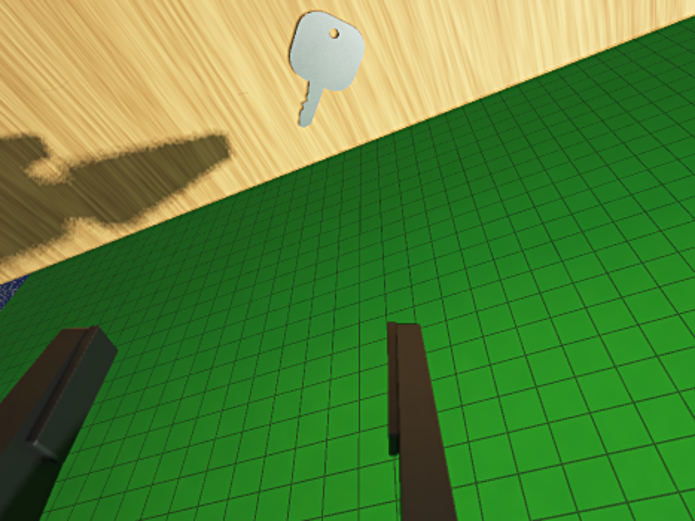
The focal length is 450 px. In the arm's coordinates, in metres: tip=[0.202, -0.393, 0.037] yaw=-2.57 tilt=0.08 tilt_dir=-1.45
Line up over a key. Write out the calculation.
Key: pixel (325, 57)
Where the gripper would land: (306, 100)
Error right in the picture ≈ 0.010 m
Error up in the picture ≈ 0.020 m
Picture right, in the arm's axes = (cos(yaw), sin(yaw)) = (cos(-2.57), sin(-2.57)) = (-0.841, -0.541)
Picture up, in the arm's axes = (-sin(yaw), cos(yaw)) = (0.541, -0.841)
Move = error right × picture right + error up × picture up = 0.010 × (-0.841, -0.541) + 0.020 × (0.541, -0.841) = (0.002, -0.022) m
Target = tip + move = (0.202, -0.393) + (0.002, -0.022) = (0.204, -0.415) m
Length of the move = √(0.002² + (-0.022)²) = 0.022 m
Lined up before moving (within 0.02 m)? 0.022 ≥ 0.02, so no
